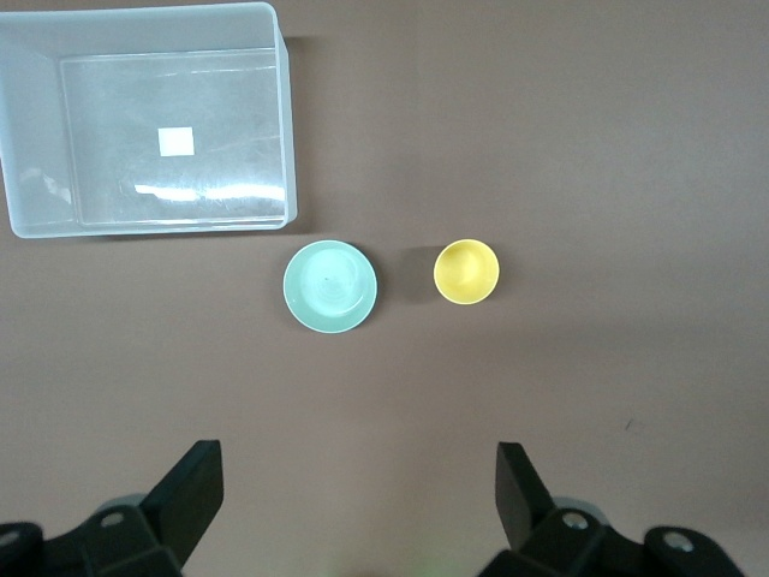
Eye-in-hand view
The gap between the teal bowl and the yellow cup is 7.5 centimetres.
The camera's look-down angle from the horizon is 82 degrees.
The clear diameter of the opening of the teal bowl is 10.9 centimetres.
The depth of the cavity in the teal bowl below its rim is 3.1 centimetres.
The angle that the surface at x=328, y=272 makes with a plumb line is 89 degrees.
